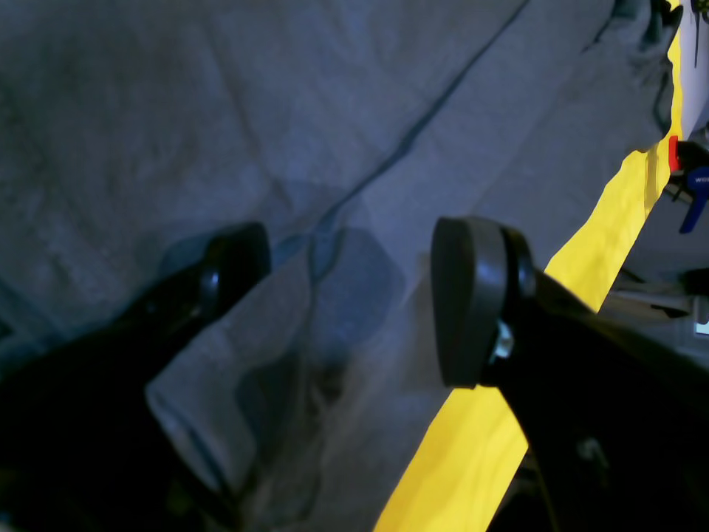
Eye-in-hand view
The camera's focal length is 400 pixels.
What's the distance to the point at (424, 480) from the camera position? 20.3 cm
What's the distance to the point at (494, 438) from the camera position? 25.5 cm
What's the distance to the point at (123, 49) from the camera position? 8.9 cm
What's the distance to the point at (498, 411) from the camera position? 25.7 cm
What's the distance to the point at (615, 216) from the camera position? 41.3 cm
What's the distance to the point at (461, 508) from the camera position? 23.2 cm
